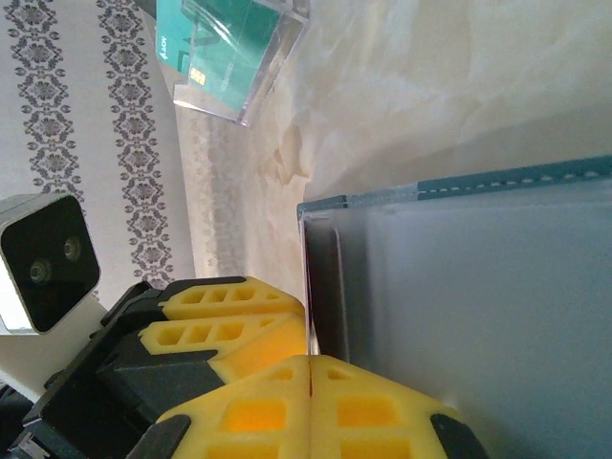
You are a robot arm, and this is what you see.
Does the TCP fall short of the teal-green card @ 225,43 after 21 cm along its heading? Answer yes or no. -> no
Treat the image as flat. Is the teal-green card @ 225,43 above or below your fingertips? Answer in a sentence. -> The teal-green card @ 225,43 appears above the fingertips in the image.
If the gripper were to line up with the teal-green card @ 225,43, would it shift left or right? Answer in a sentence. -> With respect to the fingers, the teal-green card @ 225,43 is located on the left.
